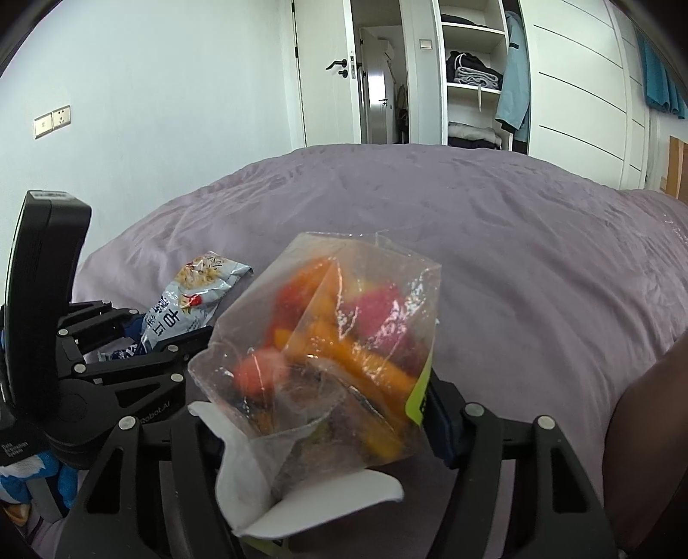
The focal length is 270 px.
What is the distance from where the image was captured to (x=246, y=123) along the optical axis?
136.7 cm

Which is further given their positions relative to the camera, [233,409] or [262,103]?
[262,103]

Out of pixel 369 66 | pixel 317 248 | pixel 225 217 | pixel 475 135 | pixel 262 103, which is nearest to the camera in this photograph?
pixel 317 248

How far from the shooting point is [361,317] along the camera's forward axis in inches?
3.55

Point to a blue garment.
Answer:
(514,85)

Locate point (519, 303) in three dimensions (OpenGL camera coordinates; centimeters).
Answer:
(12.6, -1.0, -15.1)

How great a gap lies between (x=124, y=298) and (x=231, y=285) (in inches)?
4.85

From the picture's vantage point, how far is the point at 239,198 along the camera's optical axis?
390 millimetres

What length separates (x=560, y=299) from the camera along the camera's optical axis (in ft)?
0.48

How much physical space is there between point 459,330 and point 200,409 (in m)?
0.14

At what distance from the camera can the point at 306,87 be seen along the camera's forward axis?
5.055ft

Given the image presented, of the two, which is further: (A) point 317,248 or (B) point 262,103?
(B) point 262,103

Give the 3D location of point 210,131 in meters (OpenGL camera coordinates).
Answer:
(-0.681, 0.851, -1.132)

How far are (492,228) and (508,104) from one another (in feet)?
3.91

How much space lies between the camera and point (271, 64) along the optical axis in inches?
54.41

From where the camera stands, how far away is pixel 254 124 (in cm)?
144.7

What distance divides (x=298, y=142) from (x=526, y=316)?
84.19 inches

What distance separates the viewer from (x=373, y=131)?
2.85 metres
